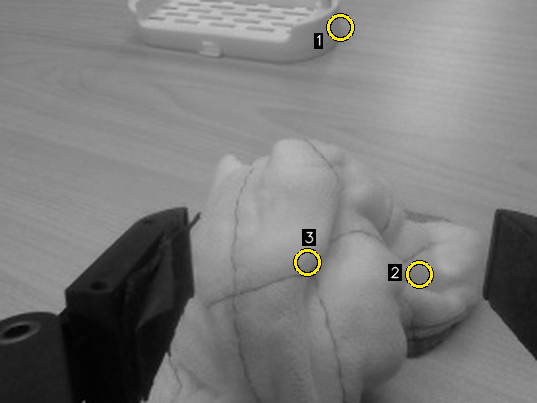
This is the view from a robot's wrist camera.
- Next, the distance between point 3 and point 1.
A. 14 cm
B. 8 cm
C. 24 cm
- C. 24 cm
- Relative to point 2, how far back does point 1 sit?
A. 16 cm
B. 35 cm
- A. 16 cm
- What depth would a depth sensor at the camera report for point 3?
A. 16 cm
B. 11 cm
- B. 11 cm
